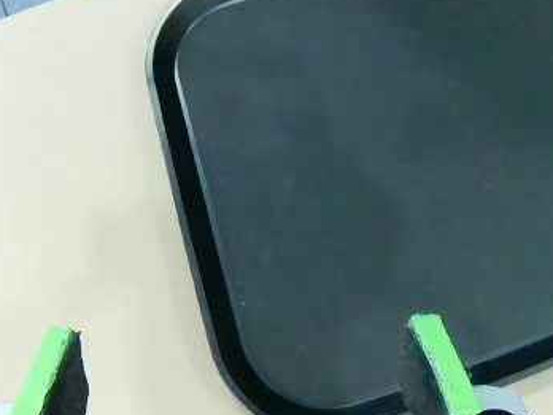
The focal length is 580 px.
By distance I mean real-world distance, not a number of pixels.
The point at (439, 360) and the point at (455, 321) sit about 0.178 metres from each other.
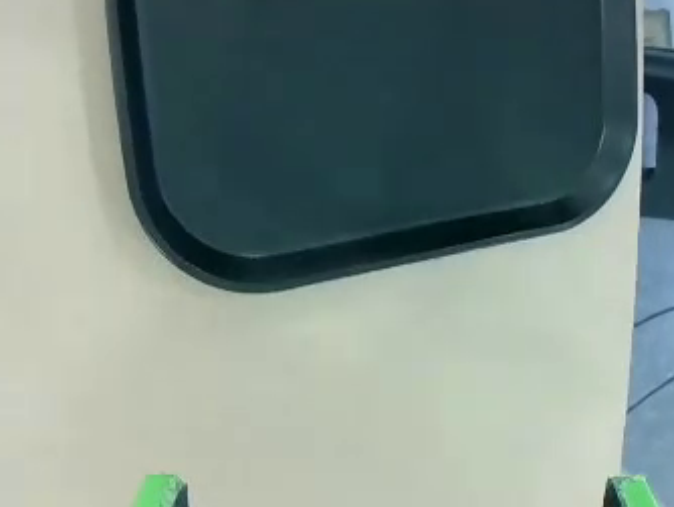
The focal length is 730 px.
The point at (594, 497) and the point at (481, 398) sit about 0.136 metres from each other.
